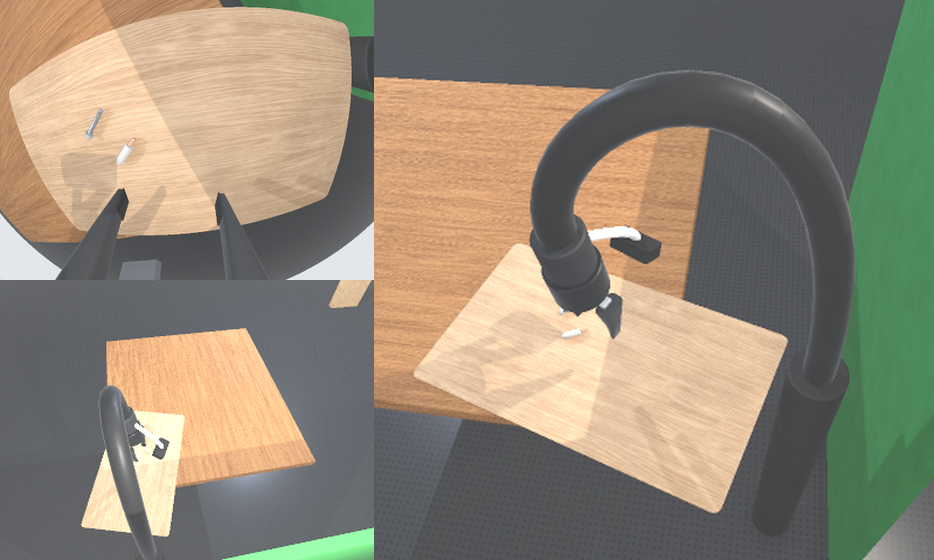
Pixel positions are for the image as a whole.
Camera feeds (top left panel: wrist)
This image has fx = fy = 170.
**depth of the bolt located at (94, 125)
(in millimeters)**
163mm.

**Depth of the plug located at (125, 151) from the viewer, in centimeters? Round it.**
17cm.

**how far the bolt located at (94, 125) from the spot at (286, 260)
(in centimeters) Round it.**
294cm.

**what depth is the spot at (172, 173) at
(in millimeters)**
196mm.

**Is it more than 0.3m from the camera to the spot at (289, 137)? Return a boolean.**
False

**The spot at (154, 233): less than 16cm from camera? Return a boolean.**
False

